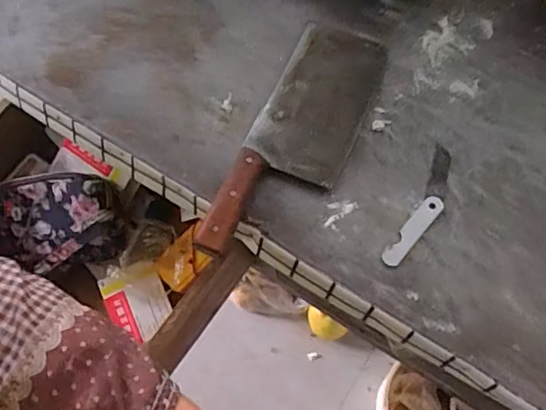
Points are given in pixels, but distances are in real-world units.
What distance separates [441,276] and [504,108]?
20.8 centimetres

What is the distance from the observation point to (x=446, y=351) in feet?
1.608

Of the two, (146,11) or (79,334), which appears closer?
(79,334)

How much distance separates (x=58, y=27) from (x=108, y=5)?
0.064 meters

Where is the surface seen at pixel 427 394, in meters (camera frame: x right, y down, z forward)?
(0.288, 0.352, 0.999)

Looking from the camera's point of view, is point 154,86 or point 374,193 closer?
point 374,193

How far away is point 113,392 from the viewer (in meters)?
0.270

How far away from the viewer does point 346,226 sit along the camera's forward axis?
533mm

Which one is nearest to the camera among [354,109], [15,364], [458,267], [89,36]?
[15,364]

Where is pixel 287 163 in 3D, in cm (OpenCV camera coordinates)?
(1.5, -4.2, 55.2)

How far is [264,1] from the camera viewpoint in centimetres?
64.7

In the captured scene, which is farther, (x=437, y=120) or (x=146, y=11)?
(x=146, y=11)

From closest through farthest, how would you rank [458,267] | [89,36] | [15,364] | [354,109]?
[15,364], [458,267], [354,109], [89,36]

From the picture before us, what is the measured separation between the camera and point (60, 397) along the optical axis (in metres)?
0.271

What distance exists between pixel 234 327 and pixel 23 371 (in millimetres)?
1054

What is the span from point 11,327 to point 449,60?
52.2 cm

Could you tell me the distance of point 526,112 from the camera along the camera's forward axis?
0.578 meters

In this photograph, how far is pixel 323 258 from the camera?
1.701 feet

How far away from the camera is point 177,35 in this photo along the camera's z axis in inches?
24.46

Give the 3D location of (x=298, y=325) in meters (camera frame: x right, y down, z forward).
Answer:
(0.061, 0.288, 1.282)

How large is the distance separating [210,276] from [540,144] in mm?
378

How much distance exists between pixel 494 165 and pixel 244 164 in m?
0.257

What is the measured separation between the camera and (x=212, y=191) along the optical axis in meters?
0.546
